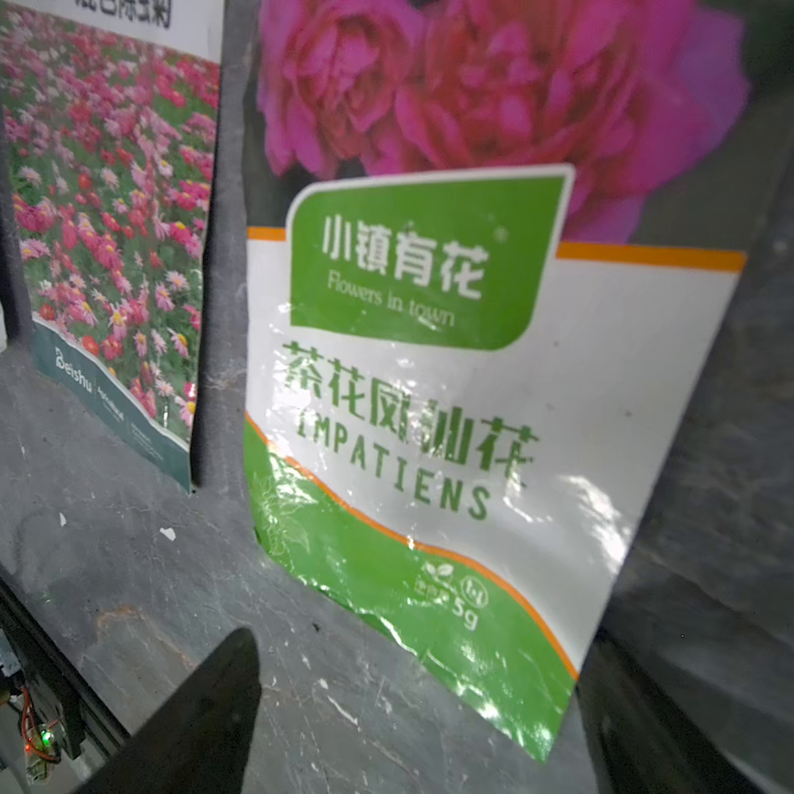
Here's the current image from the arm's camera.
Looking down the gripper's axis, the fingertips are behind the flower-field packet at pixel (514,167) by 0.8 inches.
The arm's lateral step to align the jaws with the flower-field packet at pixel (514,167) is 0.6 inches right.
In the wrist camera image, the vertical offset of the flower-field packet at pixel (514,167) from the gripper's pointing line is 3.4 inches up.
